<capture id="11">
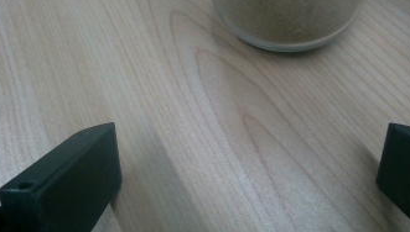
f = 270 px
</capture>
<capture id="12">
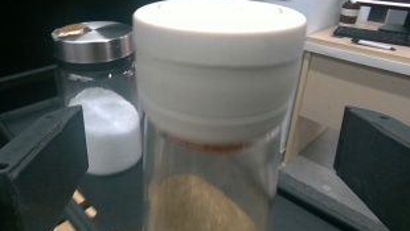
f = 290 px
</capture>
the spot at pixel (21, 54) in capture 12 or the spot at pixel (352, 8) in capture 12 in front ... The spot at pixel (21, 54) in capture 12.
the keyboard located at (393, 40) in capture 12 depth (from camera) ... 44.6 inches.
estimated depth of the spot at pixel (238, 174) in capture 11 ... 4.6 inches.
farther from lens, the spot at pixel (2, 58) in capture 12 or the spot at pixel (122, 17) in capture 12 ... The spot at pixel (122, 17) in capture 12.
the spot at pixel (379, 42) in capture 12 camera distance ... 44.6 inches.
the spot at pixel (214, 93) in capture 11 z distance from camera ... 5.4 inches.
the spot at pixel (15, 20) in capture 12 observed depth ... 39.0 inches.
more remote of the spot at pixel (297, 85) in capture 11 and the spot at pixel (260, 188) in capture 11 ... The spot at pixel (297, 85) in capture 11.
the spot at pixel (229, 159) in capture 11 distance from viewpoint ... 4.7 inches.
